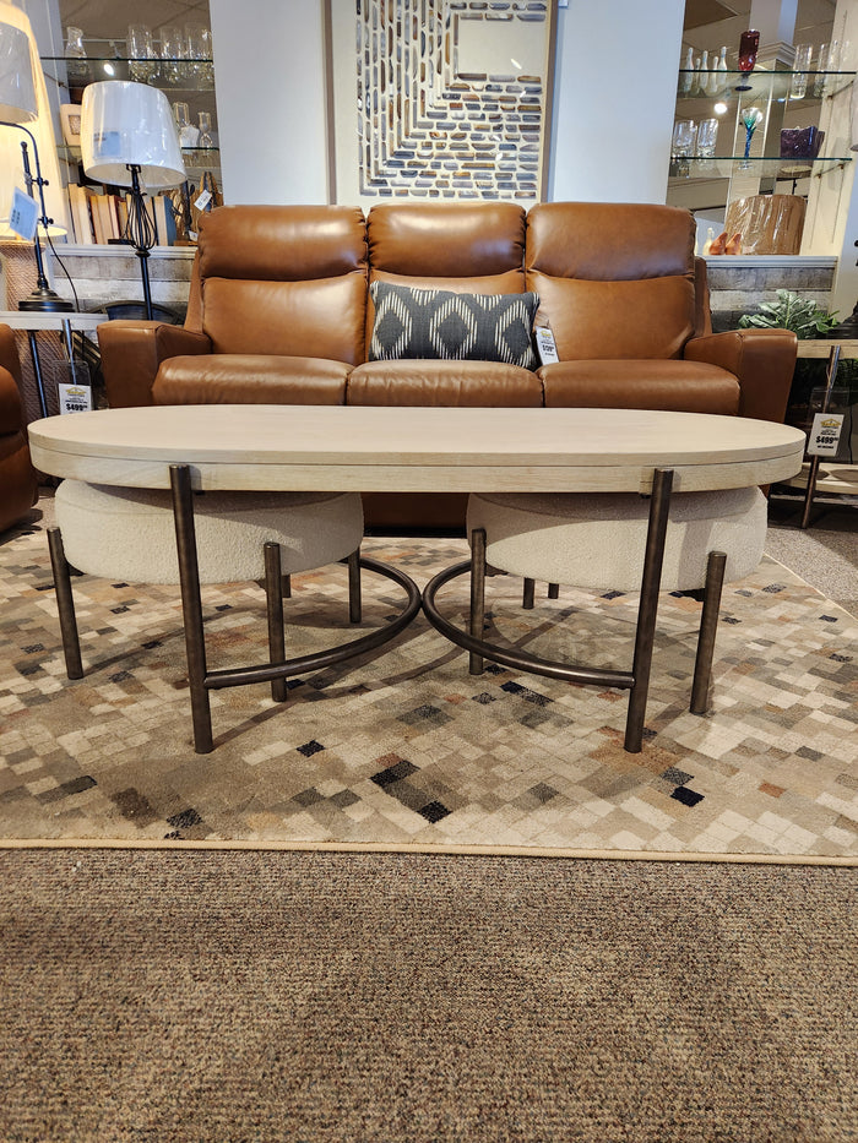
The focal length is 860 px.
For the leather sofa backrest cushion at [613, 278] versus the light wood oval tabletop, the deeper object is the leather sofa backrest cushion.
For the table lamp at [132, 153] versus the boucle upholstered pouf at [220, 532], the deeper object is the table lamp.
For the point at [560, 324] versus the point at [699, 390], the deeper object is the point at [560, 324].
For the point at [835, 750] versus the leather sofa seat cushion at [250, 380], the deeper object is the leather sofa seat cushion at [250, 380].
For the point at [797, 805] versus the geometric patterned throw pillow, the deeper object is the geometric patterned throw pillow.
